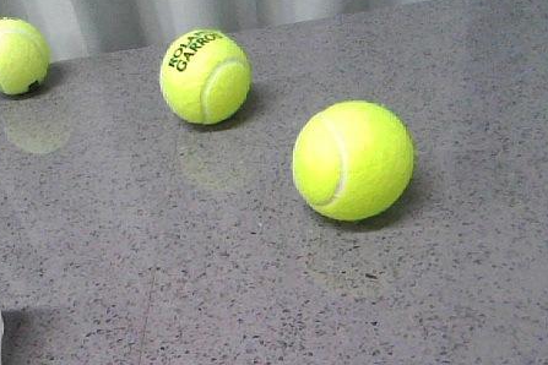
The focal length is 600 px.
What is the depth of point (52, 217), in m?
0.417
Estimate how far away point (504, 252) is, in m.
0.322
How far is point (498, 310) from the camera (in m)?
0.295
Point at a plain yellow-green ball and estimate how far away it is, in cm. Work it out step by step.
Location: (354, 152)
Edge pixels: (309, 203), (395, 117)
Size in pixels = √((395 - 309)² + (203 - 117)²) = 122 px
Actual size ≈ 6.5 cm
Distance = focal length × actual size / size in pixels = 600 × 6.5 / 122 = 32.0 cm
